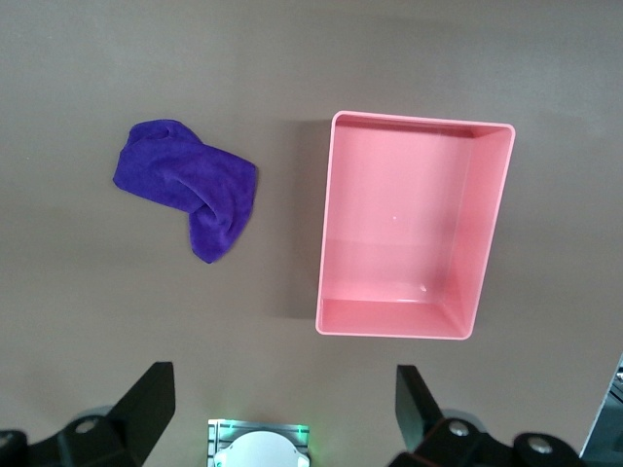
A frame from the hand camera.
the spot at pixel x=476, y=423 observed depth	75.0 centimeters
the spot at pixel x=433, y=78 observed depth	55.4 centimeters
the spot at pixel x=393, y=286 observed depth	64.9 centimeters
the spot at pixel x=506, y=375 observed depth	71.7 centimeters
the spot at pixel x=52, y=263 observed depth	62.2 centimeters
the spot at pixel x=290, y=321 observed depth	66.7 centimeters
